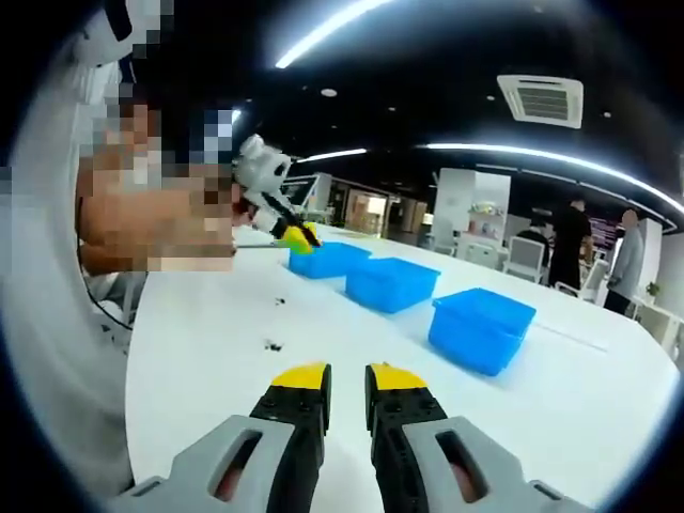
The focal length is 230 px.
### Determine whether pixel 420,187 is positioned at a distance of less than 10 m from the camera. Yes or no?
Yes.

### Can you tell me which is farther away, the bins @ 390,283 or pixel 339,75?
Pixel 339,75.

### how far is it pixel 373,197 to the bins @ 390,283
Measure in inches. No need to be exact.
Approx. 177 in.

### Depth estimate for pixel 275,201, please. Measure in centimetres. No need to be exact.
Approx. 34 cm.

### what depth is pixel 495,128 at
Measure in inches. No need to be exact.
Approx. 92 in.

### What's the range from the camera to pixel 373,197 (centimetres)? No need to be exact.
Approx. 459 cm.

